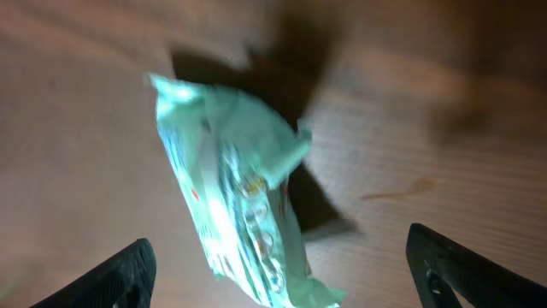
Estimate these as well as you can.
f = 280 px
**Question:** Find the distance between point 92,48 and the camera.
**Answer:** approx. 0.128 m

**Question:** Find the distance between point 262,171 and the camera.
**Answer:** approx. 0.100 m

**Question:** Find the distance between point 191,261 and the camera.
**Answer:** approx. 0.196 m

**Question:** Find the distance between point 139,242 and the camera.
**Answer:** approx. 0.086 m

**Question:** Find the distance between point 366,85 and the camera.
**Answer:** approx. 0.109 m

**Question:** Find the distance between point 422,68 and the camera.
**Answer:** approx. 0.102 m

